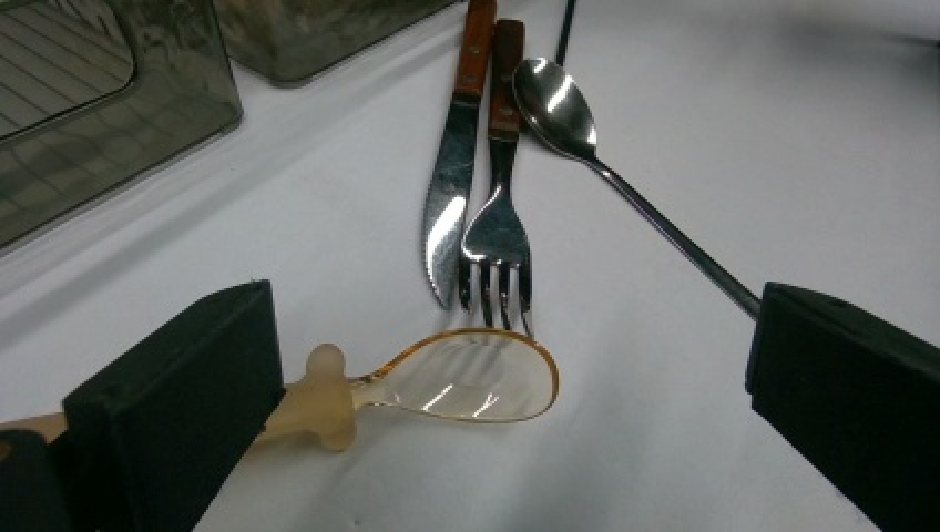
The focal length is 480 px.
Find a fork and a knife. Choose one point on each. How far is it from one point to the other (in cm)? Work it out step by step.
Fork: at (495, 247), depth ≈ 16.4 cm
Knife: at (451, 178), depth ≈ 18.2 cm
Offset in the image plane ≈ 3.1 cm
Depth offset = 18.2 - 16.4 = 1.8 cm
Straight-line distance = √(offset in the image plane² + depth offset²) = √(3.1² + 1.8²) = 3.6 cm
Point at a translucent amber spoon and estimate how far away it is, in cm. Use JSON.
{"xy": [475, 373], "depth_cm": 13.1}
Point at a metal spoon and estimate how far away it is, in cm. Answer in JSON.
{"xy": [553, 105], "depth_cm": 20.5}
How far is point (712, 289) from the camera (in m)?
0.168
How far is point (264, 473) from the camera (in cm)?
11.5
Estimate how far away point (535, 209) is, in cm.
18.3
